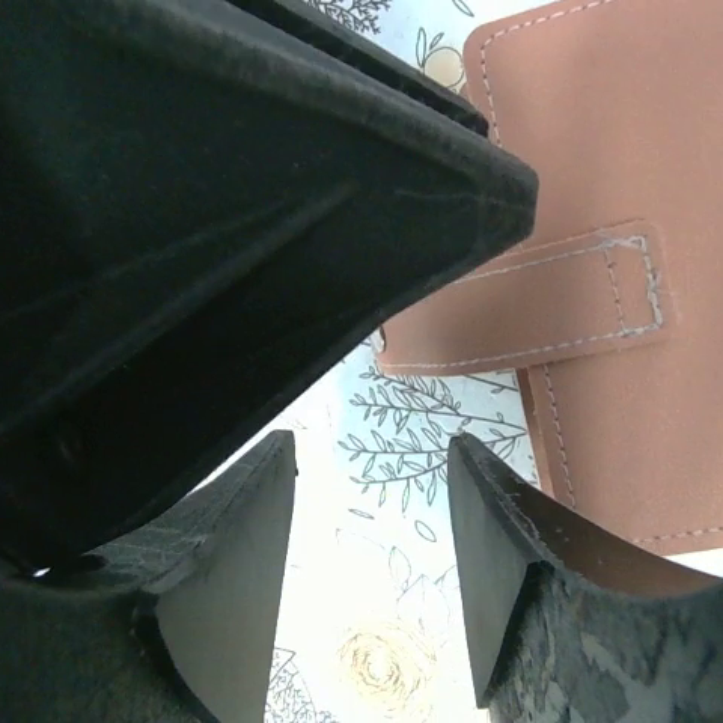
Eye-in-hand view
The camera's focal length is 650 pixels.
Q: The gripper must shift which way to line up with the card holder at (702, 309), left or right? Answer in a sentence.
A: Horizontally, the card holder is offset from the gripper to the right.
